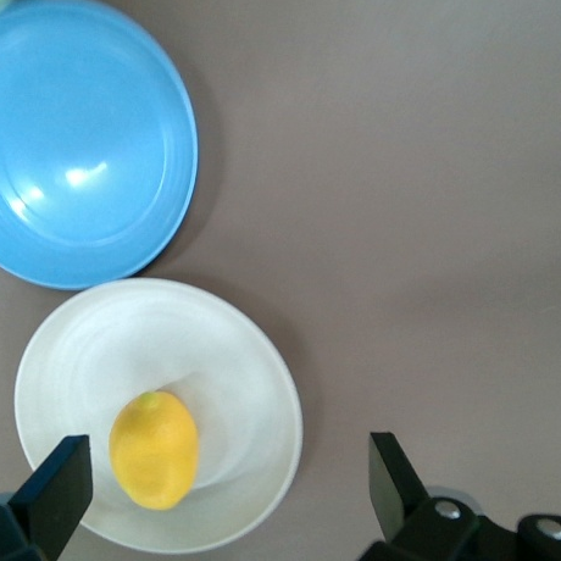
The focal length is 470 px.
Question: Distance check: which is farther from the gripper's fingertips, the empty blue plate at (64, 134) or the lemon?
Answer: The empty blue plate.

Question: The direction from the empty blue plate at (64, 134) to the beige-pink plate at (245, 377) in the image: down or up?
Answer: Down.

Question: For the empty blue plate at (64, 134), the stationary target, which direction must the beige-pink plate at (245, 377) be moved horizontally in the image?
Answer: Left.

